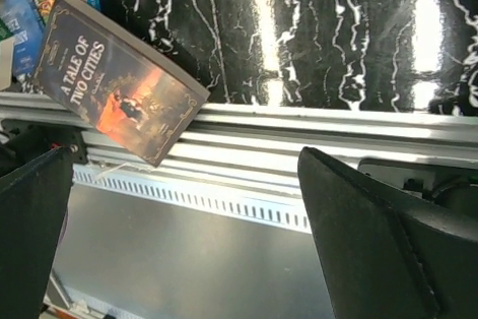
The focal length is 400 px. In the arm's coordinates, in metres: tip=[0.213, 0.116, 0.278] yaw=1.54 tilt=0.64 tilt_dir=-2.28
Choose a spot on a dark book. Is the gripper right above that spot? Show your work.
Dark book: at (97, 70)
Where the gripper would land: (337, 5)
Error right in the picture ≈ -0.260 m
Error up in the picture ≈ -0.101 m
Picture right, in the arm's axes = (cos(yaw), sin(yaw)) = (cos(1.54), sin(1.54)) = (0.031, 1.000)
Picture up, in the arm's axes = (-sin(yaw), cos(yaw)) = (-1.000, 0.031)
Move = error right * picture right + error up * picture up = -0.260 * (0.031, 1.000) + (-0.101) * (-1.000, 0.031) = (0.093, -0.263) m
Goal = tip + move = (0.213, 0.116) + (0.093, -0.263) = (0.306, -0.147) m
Distance to move = sqrt(0.093^2 + (-0.263)^2) = 0.279 m
Lined up (within 0.02 m)? 0.279 >= 0.02, so no
